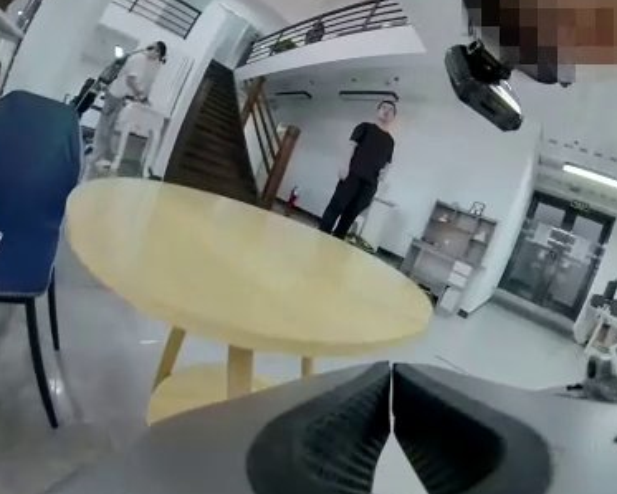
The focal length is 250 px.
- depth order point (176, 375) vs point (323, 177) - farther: point (323, 177)
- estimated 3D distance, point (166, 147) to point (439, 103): 3.81 m
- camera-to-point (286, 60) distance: 4.10 m
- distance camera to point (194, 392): 0.58 m
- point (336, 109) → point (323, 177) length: 1.45 m
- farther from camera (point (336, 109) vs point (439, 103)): point (336, 109)
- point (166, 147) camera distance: 2.81 m
